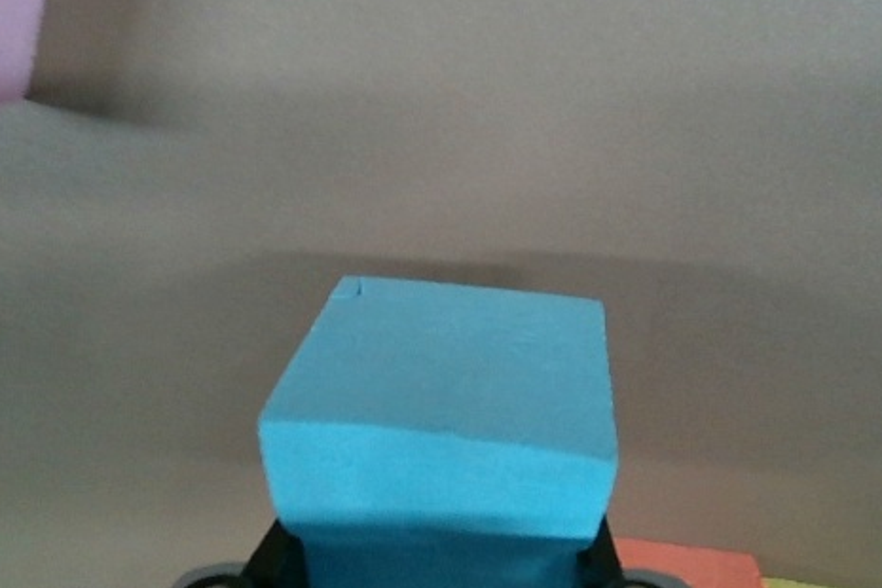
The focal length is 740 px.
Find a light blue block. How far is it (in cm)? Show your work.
Pixel: (437, 429)
Edge pixels: (264, 462), (607, 497)
Apparent size = √((607 − 264)² + (497 − 462)²) = 345 px
Actual size ≈ 5.9 cm
Depth = focal length × actual size ÷ apparent size = 740 × 5.9 ÷ 345 = 12.7 cm
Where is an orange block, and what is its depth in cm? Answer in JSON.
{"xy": [727, 581], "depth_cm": 25.0}
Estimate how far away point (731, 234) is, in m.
0.220
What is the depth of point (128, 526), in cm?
26.9
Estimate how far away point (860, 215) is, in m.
0.217
